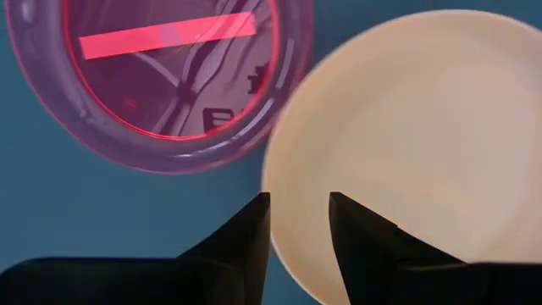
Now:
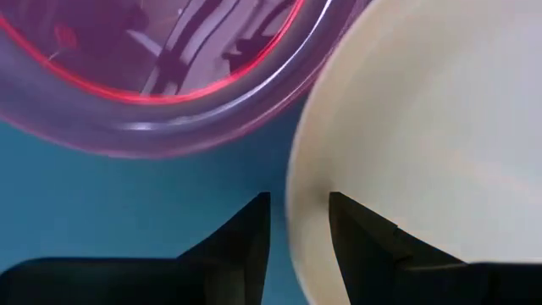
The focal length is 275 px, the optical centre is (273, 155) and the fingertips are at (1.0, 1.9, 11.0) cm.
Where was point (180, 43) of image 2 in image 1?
[190, 76]
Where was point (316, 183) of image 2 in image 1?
[281, 187]
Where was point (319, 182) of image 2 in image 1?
[283, 186]
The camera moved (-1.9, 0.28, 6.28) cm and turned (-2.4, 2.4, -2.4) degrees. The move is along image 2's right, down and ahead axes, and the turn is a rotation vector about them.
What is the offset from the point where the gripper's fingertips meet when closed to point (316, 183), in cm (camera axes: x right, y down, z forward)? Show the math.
In image 1: (281, 187)
Lens distortion: small
With the camera's turn undone = (281, 187) rotated by (2.4, -2.4, 2.4) degrees = (268, 175)
Parallax in x = 268 − 316 = -48 px
Pixels from centre = 268 − 273 = -5 px
Depth = (focal length × move right − pixels from centre × move ahead) ÷ parallax = (275 × (-1.9) − (-5) × 6.28) ÷ (-48) = (-522.5 − (-31.4)) ÷ (-48) = -491.1 ÷ (-48) = 10.2 cm
Right of the camera = (x − centre x) × depth ÷ focal length = (316 − 273) × 10.2 ÷ 275 = 1.6 cm
Down from the camera = (y − centre y) × depth ÷ focal length = (183 − 155) × 10.2 ÷ 275 = 1.0 cm
Offset = (right, down, depth) − fingertips = (1.6, 1.0, 10.2) − (1.0, 1.9, 11.0) = (0.6, -0.9, -0.8) cm
Between the fingers? maybe
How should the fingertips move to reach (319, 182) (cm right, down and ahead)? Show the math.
In image 1: (283, 186)
Lens distortion: small
With the camera's turn undone = (283, 186) rotated by (2.4, -2.4, 2.4) degrees = (270, 175)
Parallax in x = 270 − 319 = -49 px
Pixels from centre = 270 − 273 = -3 px
Depth = (focal length × move right − pixels from centre × move ahead) ÷ parallax = (275 × (-1.9) − (-3) × 6.28) ÷ (-49) = (-522.5 − (-18.84)) ÷ (-49) = -503.66 ÷ (-49) = 10.3 cm
Right of the camera = (x − centre x) × depth ÷ focal length = (319 − 273) × 10.3 ÷ 275 = 1.7 cm
Down from the camera = (y − centre y) × depth ÷ focal length = (182 − 155) × 10.3 ÷ 275 = 1.0 cm
Offset = (right, down, depth) − fingertips = (1.7, 1.0, 10.3) − (1.0, 1.9, 11.0) = (0.7, -0.9, -0.7) cm
Between the fingers? maybe
